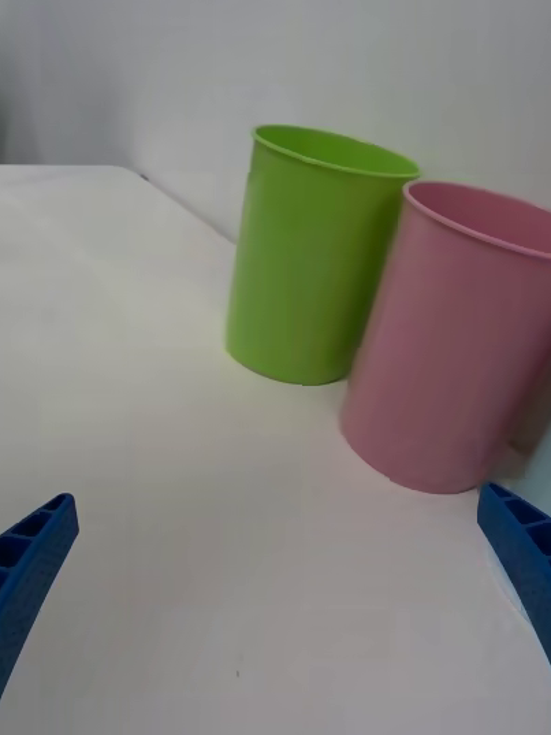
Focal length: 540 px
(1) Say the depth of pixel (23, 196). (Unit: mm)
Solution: 828 mm
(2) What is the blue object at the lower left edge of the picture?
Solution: It is one of the gripper's fingers.
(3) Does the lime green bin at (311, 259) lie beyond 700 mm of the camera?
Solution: No
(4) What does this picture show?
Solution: A green bin and a pink bin stand side by side on a white surface against a pale wall, with the blue fingers of a gripper at the lower edges.
